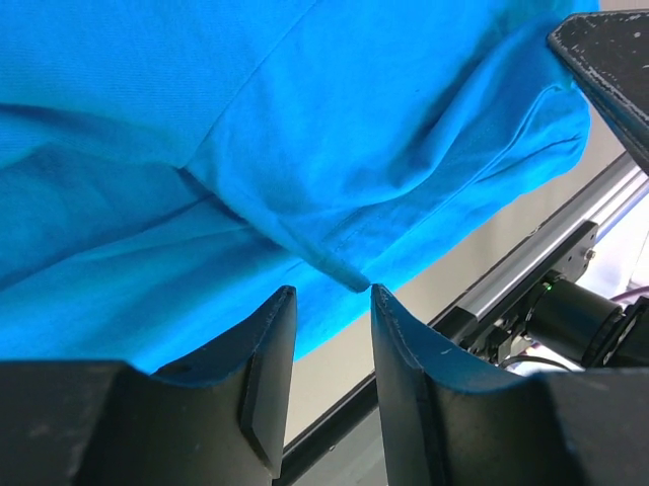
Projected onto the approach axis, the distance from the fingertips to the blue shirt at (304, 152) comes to 31 mm.
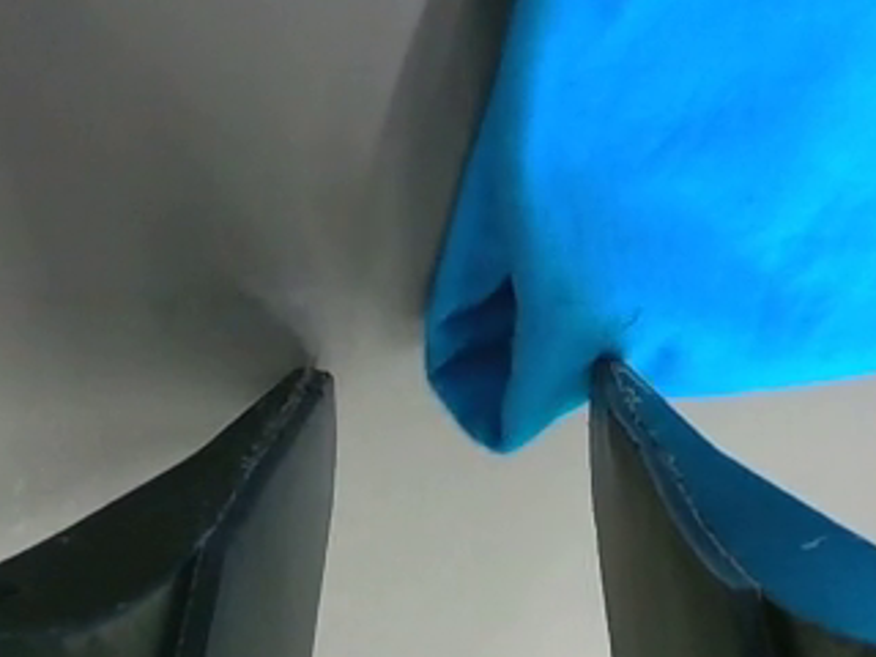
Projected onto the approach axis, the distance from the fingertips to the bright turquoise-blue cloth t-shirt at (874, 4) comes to 45 mm.
